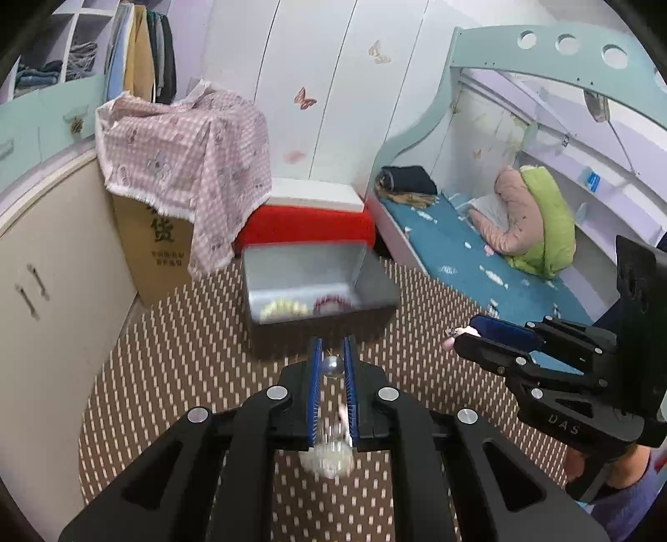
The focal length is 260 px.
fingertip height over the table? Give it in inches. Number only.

4.6

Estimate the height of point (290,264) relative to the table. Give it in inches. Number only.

1.8

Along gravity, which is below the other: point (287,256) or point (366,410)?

point (287,256)

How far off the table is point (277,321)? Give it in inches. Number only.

2.5

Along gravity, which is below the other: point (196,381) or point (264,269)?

point (196,381)

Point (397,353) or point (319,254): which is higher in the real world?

point (319,254)

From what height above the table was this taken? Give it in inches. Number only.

8.8

